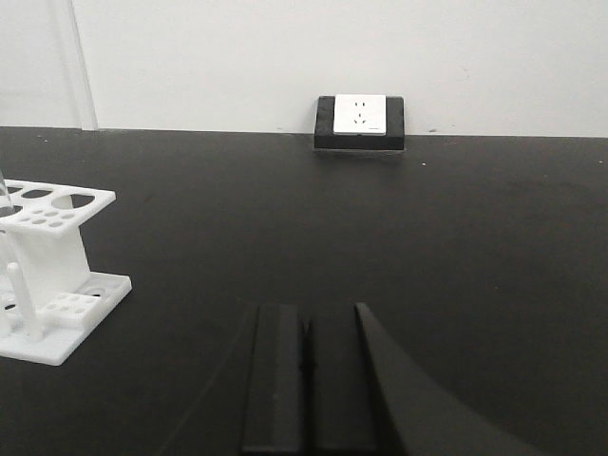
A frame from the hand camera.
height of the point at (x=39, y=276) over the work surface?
4.5 cm.
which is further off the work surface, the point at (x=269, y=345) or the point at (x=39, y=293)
The point at (x=269, y=345).
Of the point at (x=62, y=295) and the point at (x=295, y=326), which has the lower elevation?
The point at (x=62, y=295).
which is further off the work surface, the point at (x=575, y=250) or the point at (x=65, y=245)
The point at (x=65, y=245).
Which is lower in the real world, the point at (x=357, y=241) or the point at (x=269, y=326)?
The point at (x=357, y=241).
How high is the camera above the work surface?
24.7 cm.
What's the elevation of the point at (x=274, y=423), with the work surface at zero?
18.6 cm.
